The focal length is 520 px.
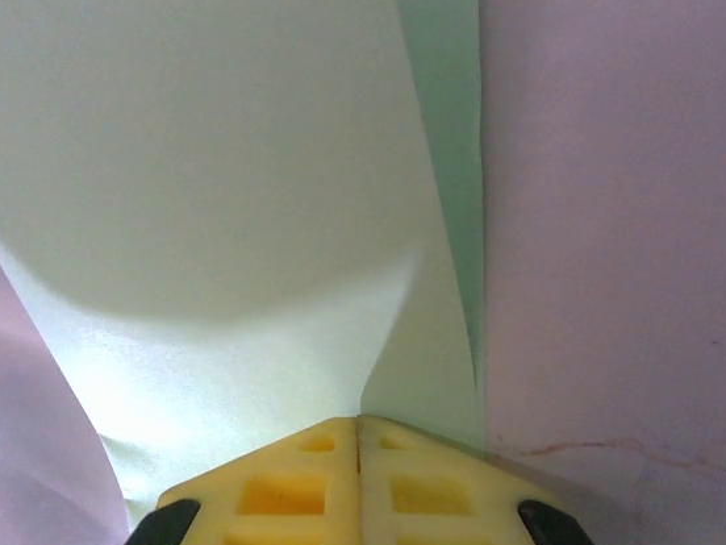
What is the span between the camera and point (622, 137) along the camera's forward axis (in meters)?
0.062

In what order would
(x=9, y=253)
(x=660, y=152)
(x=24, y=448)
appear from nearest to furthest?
(x=660, y=152) < (x=9, y=253) < (x=24, y=448)

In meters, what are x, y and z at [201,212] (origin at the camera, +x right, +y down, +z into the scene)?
(-0.030, -0.011, 0.097)

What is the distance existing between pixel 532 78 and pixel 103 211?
91 mm

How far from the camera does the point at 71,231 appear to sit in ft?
0.388

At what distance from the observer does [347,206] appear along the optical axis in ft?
0.269

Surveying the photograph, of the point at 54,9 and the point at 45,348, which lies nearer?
the point at 54,9

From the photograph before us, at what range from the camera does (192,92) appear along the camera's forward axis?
8.9cm

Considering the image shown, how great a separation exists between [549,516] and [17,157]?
0.438 feet

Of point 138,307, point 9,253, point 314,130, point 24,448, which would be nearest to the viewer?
point 314,130

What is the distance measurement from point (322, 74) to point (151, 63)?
3.7 centimetres

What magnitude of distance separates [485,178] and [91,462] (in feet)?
0.450

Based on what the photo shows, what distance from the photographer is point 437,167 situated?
0.074 m

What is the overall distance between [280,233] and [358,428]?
35 mm

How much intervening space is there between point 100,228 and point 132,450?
5.9cm

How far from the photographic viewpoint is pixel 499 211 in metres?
0.071

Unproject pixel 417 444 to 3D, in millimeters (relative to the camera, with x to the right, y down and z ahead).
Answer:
(8, 26, 80)

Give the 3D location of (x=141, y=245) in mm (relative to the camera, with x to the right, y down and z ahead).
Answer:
(-47, -6, 107)

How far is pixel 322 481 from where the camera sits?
0.071 m

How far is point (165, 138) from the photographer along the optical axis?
0.096 m

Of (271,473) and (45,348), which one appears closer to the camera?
(271,473)

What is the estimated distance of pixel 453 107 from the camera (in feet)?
0.231

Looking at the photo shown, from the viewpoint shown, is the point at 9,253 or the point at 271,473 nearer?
the point at 271,473
